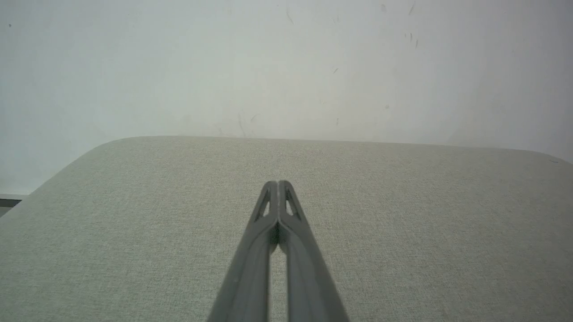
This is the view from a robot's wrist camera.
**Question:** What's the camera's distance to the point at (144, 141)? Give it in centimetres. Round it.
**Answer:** Around 44 cm.

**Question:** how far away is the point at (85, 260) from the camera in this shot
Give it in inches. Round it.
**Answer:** Around 8 in.

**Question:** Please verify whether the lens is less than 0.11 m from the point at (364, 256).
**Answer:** No.

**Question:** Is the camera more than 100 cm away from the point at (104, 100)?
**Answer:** No.

